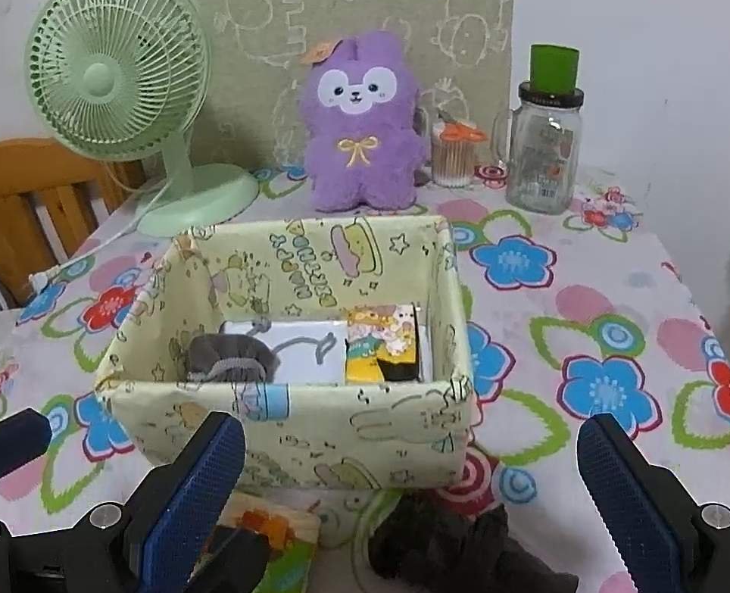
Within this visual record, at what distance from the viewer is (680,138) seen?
0.529 m

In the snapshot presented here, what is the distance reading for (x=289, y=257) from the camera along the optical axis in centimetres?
33.1

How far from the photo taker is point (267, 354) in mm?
322

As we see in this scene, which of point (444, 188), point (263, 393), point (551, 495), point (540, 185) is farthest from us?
point (444, 188)

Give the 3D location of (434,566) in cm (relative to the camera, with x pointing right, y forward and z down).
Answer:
(3.1, 19.8, 13.1)

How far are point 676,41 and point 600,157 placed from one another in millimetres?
209

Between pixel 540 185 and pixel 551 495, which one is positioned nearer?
pixel 551 495

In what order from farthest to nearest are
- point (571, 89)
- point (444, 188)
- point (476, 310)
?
point (444, 188), point (571, 89), point (476, 310)

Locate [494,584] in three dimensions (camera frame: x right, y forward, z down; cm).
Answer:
(5.8, 18.4, 13.7)

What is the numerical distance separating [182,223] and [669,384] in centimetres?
52.6

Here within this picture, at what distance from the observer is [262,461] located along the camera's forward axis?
24.0 centimetres

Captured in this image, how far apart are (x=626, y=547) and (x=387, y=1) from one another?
1.935ft

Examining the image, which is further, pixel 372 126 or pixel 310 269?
pixel 372 126

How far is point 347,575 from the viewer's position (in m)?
0.222

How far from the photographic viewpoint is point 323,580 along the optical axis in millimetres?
220

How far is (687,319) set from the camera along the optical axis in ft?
1.126

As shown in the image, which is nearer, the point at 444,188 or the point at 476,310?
the point at 476,310

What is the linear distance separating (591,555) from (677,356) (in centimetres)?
19.1

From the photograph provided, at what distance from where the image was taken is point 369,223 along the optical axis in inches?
12.40

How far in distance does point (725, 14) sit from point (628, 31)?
16.2cm

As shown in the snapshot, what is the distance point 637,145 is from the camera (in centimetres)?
55.1

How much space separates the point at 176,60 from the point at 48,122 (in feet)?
0.576

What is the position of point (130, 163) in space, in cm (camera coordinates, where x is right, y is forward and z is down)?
(-37.1, 64.4, -20.5)
